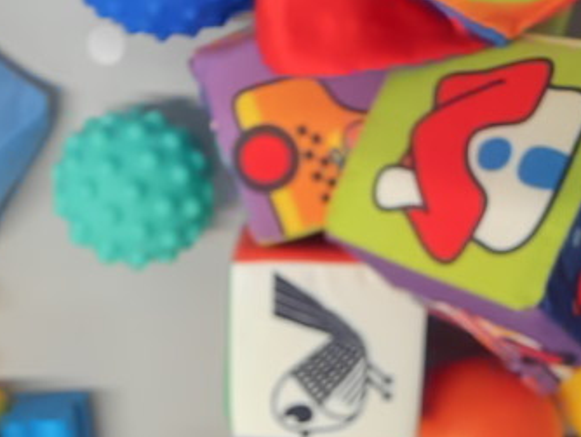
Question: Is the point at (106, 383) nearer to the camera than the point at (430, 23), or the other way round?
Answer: The point at (430, 23)

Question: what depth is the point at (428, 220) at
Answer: 25.4 centimetres

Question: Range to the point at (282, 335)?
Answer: 34.9 centimetres

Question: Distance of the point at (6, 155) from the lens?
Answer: 39.0 centimetres

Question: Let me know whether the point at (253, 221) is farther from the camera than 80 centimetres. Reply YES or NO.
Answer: NO

